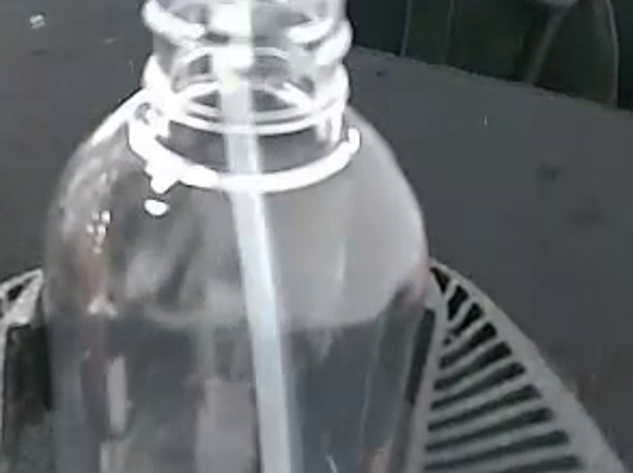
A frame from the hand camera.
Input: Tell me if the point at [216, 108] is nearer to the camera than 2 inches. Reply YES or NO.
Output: NO
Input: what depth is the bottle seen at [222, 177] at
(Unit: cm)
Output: It's roughly 10.0 centimetres from the lens.
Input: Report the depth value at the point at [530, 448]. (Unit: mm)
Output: Roughly 98 millimetres.
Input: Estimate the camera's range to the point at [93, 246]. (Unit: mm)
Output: 109 millimetres or so.
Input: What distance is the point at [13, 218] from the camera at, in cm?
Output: Roughly 39.8 centimetres from the viewpoint.
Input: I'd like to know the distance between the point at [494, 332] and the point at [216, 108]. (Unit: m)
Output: They're about 0.040 metres apart.
